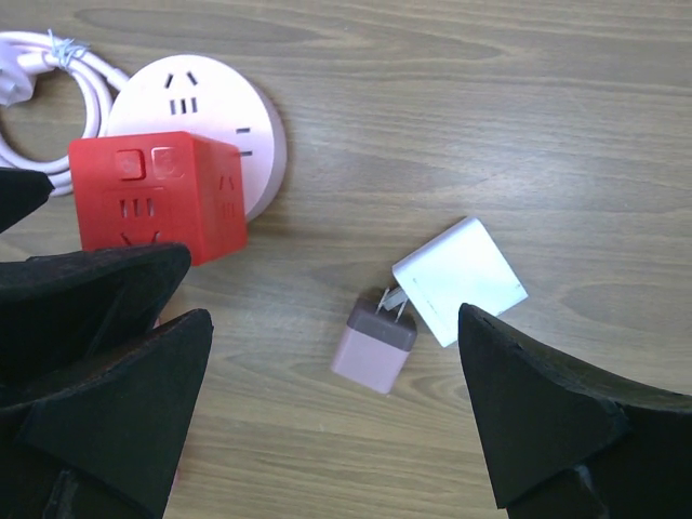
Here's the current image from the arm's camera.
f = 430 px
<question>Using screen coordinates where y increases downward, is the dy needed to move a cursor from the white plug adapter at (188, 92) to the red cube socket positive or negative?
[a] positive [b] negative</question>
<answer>[a] positive</answer>
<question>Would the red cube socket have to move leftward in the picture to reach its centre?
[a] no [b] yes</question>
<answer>[a] no</answer>
